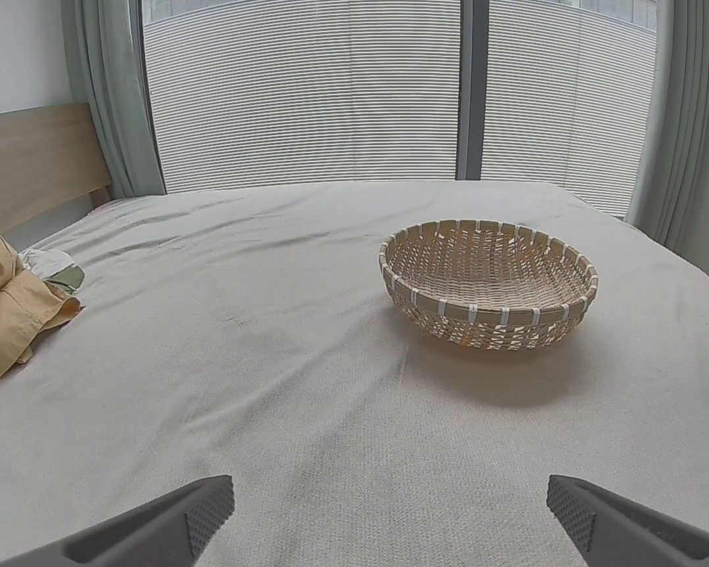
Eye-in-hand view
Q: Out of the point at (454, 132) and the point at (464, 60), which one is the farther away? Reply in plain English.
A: The point at (454, 132) is farther.
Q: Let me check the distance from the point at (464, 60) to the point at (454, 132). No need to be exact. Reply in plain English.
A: I get 31 cm.
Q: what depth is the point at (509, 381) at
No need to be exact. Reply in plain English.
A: The camera is 31 cm from the point at (509, 381).
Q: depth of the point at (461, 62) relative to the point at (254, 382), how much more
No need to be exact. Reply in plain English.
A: Depth difference is 89 cm.
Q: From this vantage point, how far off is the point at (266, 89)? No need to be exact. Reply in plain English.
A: 135 cm.
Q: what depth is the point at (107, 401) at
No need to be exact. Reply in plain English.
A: Roughly 33 cm.
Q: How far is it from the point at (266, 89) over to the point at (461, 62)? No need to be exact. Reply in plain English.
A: They're about 82 cm apart.
